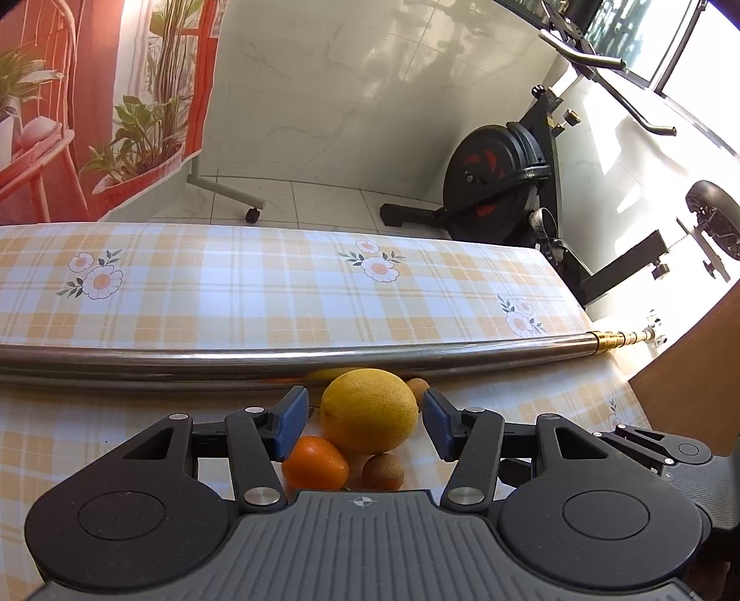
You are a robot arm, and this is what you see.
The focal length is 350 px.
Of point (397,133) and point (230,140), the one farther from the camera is point (397,133).
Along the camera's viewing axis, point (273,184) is 1236 mm out.
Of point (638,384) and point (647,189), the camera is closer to point (638,384).
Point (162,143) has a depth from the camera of 713 mm.
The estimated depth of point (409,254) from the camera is 389 mm.
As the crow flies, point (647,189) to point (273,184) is 1343 mm.
